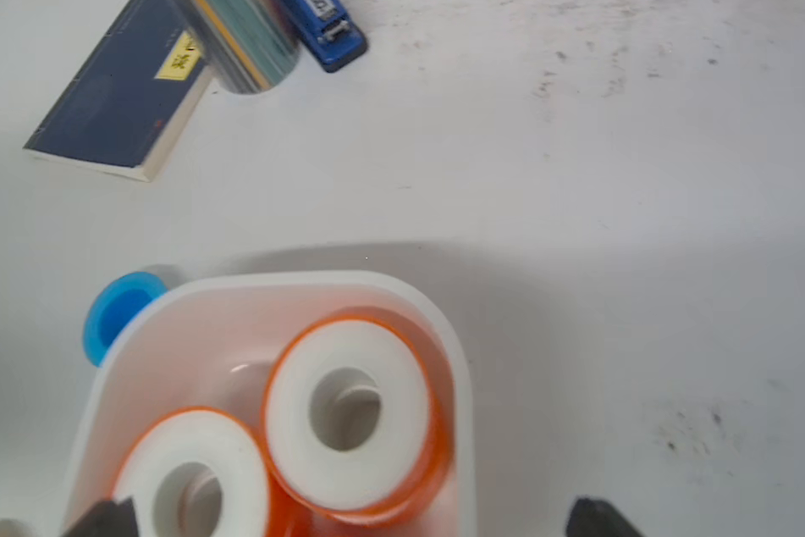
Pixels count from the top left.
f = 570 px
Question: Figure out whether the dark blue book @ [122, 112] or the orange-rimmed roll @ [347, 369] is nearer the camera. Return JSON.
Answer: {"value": "orange-rimmed roll"}

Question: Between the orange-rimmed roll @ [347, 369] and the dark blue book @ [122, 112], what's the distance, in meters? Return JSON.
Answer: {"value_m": 0.292}

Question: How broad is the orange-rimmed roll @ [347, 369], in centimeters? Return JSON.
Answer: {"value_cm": 7.0}

